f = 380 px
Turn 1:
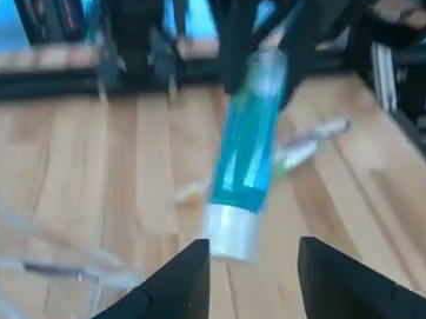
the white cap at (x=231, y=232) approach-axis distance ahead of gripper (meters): 0.04
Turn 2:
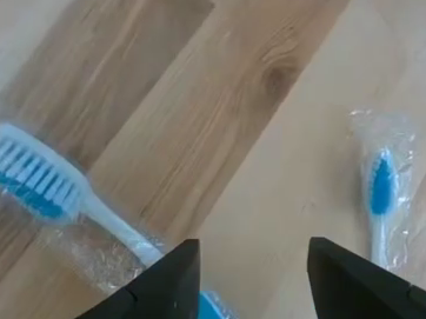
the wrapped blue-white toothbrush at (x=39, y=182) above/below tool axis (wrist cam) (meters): up 0.02
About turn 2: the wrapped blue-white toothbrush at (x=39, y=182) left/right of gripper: left
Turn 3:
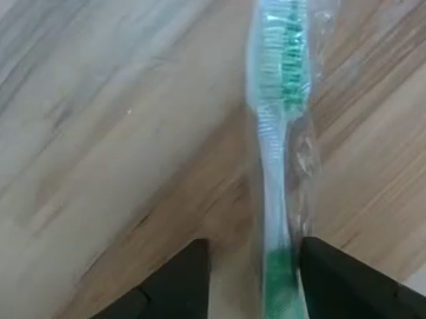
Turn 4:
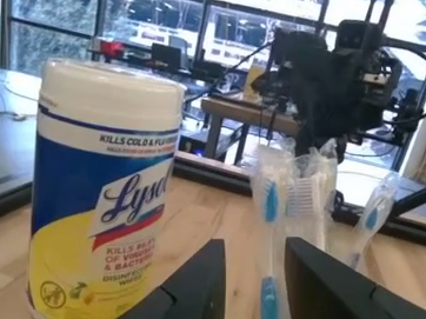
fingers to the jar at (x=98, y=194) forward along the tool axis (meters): 0.16
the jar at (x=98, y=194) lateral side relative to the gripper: left
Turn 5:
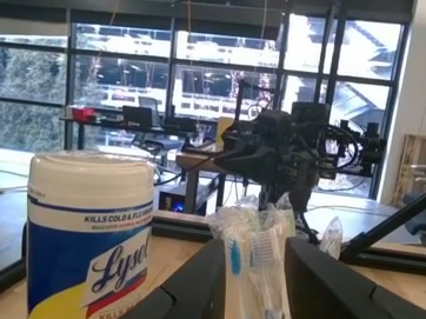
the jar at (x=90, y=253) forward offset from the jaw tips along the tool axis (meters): 0.17
